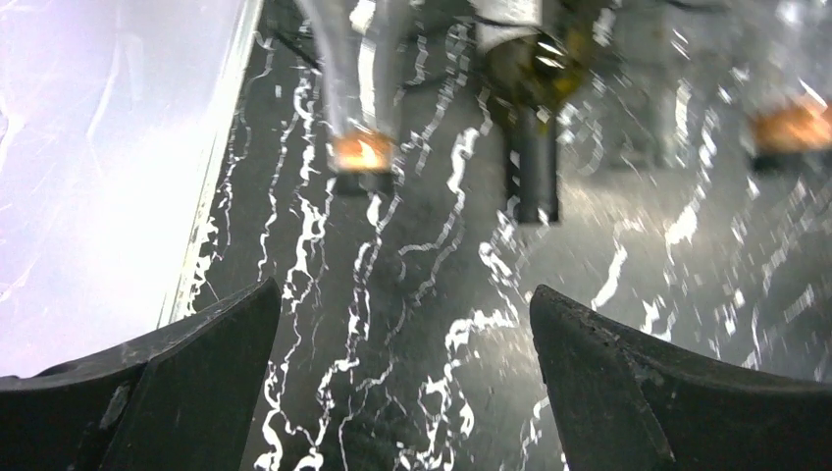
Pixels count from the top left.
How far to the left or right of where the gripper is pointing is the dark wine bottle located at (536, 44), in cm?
8.0 to the right
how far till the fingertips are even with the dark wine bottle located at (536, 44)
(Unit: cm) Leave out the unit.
17.4
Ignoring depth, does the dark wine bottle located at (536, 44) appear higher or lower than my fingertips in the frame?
higher
